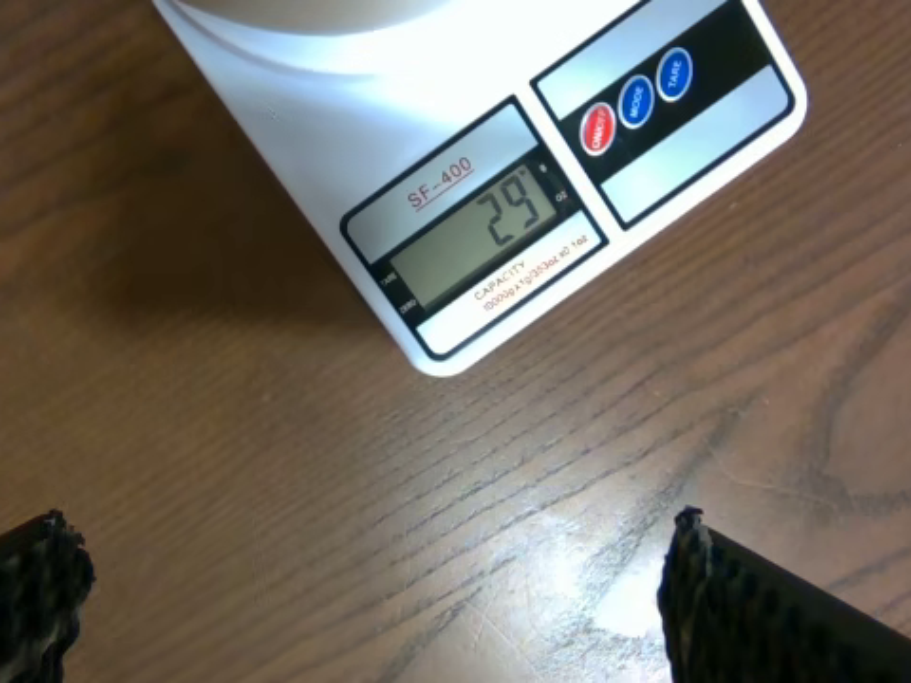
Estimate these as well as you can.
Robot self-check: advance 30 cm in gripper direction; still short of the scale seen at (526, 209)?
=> nope
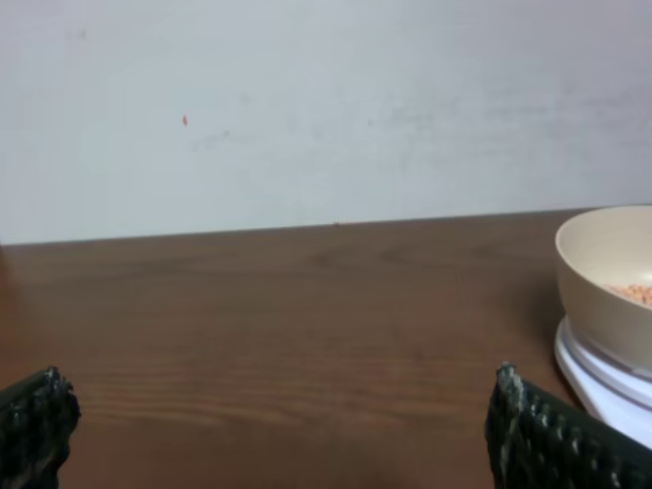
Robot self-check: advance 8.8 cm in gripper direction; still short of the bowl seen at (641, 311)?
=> yep
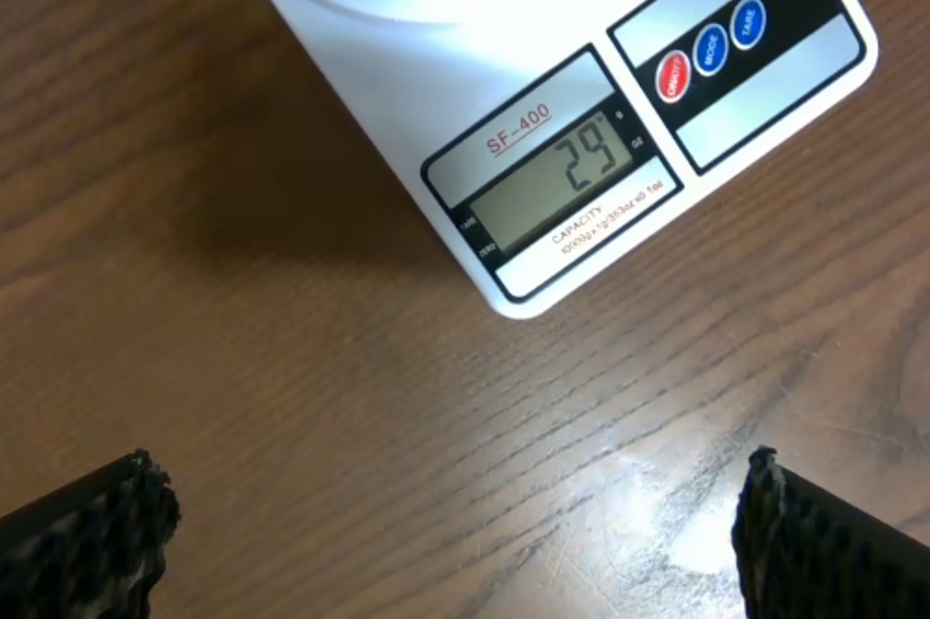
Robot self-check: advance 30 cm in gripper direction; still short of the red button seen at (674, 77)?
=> nope
